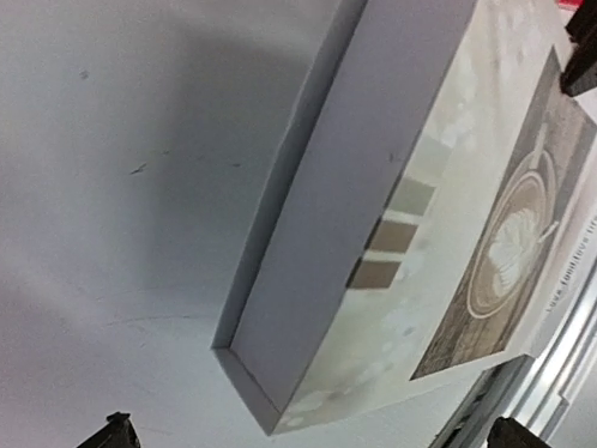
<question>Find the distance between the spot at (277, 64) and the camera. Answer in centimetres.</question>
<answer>22.0 centimetres.</answer>
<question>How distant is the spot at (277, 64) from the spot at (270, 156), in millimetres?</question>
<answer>54 millimetres.</answer>
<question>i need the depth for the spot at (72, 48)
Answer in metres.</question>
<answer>0.187 metres.</answer>
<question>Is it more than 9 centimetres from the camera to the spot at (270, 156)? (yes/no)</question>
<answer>Yes.</answer>
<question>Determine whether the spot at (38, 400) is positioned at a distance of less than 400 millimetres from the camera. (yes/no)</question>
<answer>Yes.</answer>
